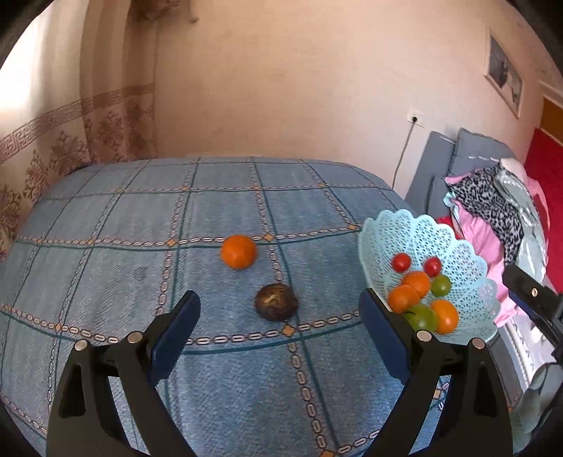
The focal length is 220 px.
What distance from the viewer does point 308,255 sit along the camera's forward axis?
26.7 cm

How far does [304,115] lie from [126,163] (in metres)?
0.900

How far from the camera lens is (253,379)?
0.150 meters

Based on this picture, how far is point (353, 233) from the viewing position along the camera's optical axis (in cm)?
30.5

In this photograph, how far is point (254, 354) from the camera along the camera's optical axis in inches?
6.62

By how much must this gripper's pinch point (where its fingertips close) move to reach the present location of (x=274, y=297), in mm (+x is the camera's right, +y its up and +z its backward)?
(-4, -25, -60)

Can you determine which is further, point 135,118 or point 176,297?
point 135,118

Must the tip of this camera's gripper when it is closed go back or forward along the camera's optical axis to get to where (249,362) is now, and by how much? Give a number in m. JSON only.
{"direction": "forward", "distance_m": 0.031}

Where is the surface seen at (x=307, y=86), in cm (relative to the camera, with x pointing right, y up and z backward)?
(14.3, 73.4, -90.2)

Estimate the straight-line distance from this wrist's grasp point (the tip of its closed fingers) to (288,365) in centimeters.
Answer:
8.9

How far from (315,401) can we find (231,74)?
114.5 centimetres

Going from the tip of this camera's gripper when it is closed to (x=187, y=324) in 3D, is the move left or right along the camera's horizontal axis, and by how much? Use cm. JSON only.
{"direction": "left", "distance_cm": 4.3}

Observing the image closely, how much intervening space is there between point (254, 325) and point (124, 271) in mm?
160

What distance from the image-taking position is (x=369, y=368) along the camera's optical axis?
0.535 ft

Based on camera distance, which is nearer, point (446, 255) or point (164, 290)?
point (164, 290)

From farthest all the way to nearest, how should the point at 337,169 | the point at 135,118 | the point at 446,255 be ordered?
the point at 135,118, the point at 337,169, the point at 446,255

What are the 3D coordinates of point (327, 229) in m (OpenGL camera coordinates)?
(0.070, 0.004, -0.307)

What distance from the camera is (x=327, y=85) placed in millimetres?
907

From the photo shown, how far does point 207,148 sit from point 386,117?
105.7 cm

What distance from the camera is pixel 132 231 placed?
24.5 cm

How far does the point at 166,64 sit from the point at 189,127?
37.2 cm

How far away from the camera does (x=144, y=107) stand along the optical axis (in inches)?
29.95

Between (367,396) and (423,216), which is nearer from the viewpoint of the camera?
(367,396)

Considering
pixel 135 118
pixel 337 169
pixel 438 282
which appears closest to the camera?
pixel 438 282

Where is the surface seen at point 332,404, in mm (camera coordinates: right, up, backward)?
(45, -146, -137)

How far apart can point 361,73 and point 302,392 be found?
50.96 inches

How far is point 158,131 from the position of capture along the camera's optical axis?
2.981 ft
